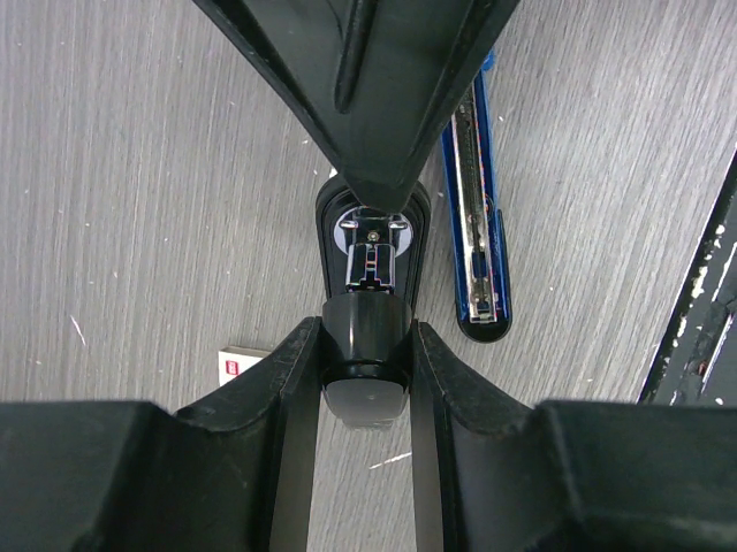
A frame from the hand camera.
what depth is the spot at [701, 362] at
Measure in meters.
Roughly 0.221 m from the viewpoint.
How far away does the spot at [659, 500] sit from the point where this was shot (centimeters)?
Depth: 3.0 cm.
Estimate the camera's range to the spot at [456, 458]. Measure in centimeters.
Its depth is about 6.9 cm.
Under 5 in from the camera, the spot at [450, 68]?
yes
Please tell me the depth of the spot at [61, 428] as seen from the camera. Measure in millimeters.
33 mm, roughly.
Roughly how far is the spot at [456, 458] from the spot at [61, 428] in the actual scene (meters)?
Somewhere around 0.054 m.
